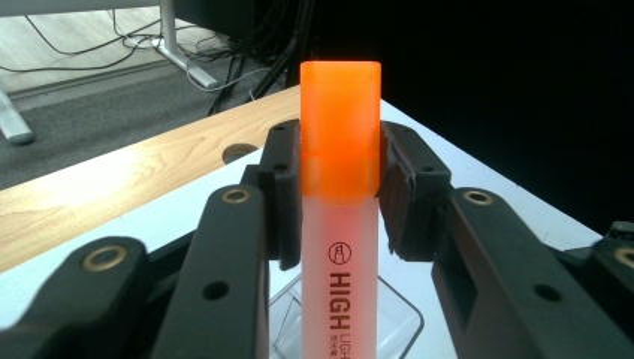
Depth to the spot at pixel 565,186, please. 33.6 inches
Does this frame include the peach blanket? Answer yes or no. no
